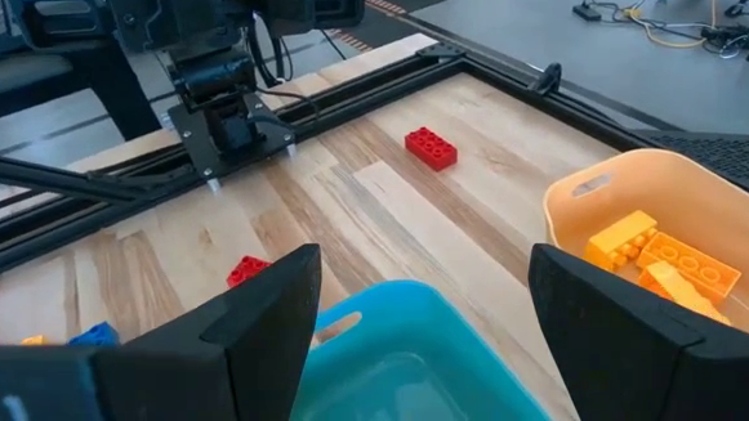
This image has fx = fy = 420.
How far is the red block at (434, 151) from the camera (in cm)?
54.4
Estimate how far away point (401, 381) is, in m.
0.31
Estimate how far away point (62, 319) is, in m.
0.39
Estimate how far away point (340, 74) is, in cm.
67.9
